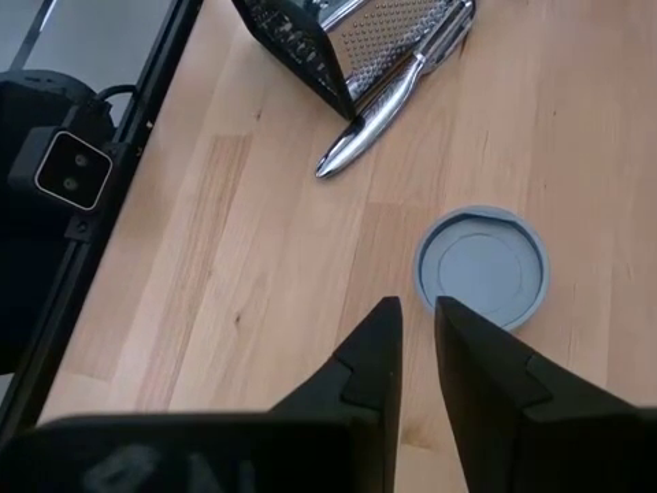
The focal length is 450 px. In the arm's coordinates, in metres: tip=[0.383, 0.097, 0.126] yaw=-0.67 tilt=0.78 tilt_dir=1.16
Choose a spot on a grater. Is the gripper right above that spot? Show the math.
Grater: pixel (341, 40)
Spot straight below the gripper: (467, 378)
Error right in the image ≈ -0.051 m
Error up in the image ≈ 0.177 m
Image right, in the arm's axes = (cos(yaw), sin(yaw)) = (cos(-0.67), sin(-0.67)) = (0.784, -0.621)
Image up, in the arm's axes = (-sin(yaw), cos(yaw)) = (0.621, 0.784)
Move = error right × image right + error up × image up = -0.051 × (0.784, -0.621) + 0.177 × (0.621, 0.784) = (0.070, 0.170) m
New position = tip + move = (0.383, 0.097) + (0.070, 0.170) = (0.453, 0.267) m
Distance to move = √(0.070² + 0.170²) = 0.184 m
Lined up (within 0.02 m)? 0.184 ≥ 0.02, so no
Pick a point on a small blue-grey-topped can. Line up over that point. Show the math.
Small blue-grey-topped can: pixel (481, 254)
Spot straight below the gripper: (467, 378)
Error right in the image ≈ 0.013 m
Error up in the image ≈ 0.058 m
Image right, in the arm's axes = (cos(yaw), sin(yaw)) = (cos(-0.67), sin(-0.67)) = (0.784, -0.621)
Image up, in the arm's axes = (-sin(yaw), cos(yaw)) = (0.621, 0.784)
Move = error right × image right + error up × image up = 0.013 × (0.784, -0.621) + 0.058 × (0.621, 0.784) = (0.046, 0.037) m
New position = tip + move = (0.383, 0.097) + (0.046, 0.037) = (0.429, 0.134) m
Distance to move = √(0.046² + 0.037²) = 0.059 m
Already lined up (within 0.02 m)? 0.059 ≥ 0.02, so no
